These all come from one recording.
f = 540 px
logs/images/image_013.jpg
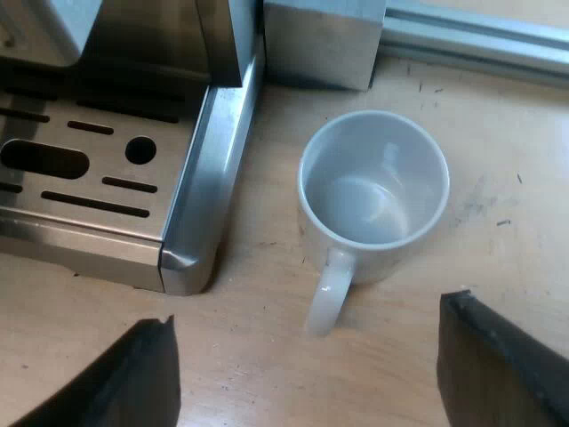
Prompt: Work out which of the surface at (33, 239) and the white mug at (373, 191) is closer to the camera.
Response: The surface at (33, 239).

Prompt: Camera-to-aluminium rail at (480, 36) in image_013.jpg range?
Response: 0.393 m.

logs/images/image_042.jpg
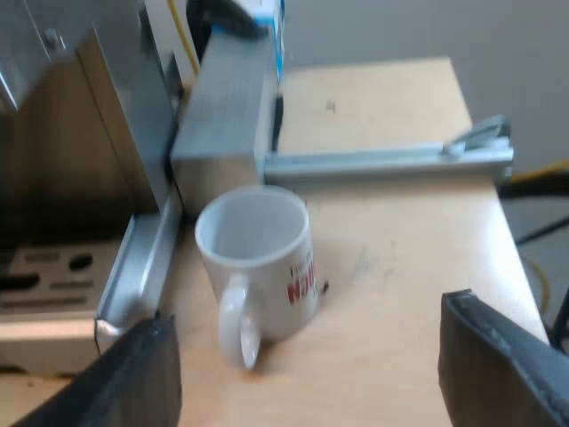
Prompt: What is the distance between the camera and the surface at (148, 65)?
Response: 0.473 m.

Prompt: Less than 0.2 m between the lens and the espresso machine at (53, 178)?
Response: No.

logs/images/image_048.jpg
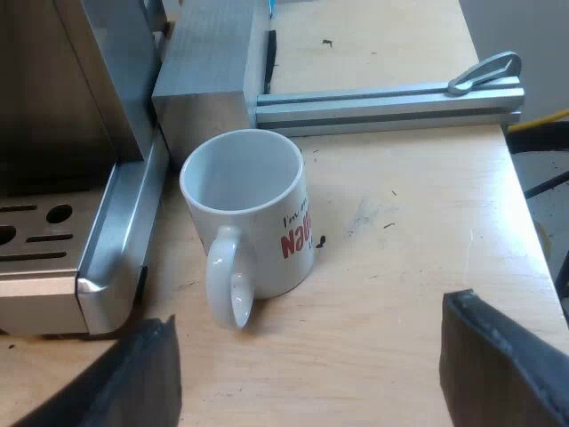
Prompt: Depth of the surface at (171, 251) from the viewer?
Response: 0.438 m.

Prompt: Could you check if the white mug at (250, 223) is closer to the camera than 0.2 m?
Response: No.

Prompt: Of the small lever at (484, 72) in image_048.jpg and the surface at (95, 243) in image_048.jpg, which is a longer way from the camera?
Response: The small lever at (484, 72) in image_048.jpg.

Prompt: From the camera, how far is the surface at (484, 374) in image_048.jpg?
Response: 0.093 m.

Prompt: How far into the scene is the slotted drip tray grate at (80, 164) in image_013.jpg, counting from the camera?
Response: 0.338 m.

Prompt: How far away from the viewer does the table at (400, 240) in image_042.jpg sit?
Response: 0.487 m.

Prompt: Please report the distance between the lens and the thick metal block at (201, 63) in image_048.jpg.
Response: 0.471 m.

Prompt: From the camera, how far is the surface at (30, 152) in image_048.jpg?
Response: 0.429 m.

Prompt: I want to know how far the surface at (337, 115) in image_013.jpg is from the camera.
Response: 0.407 m.

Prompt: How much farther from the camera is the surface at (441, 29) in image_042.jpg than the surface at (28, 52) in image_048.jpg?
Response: 0.838 m.

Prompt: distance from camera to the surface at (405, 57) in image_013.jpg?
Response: 0.418 m.

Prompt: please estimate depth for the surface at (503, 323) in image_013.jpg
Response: 0.097 m.

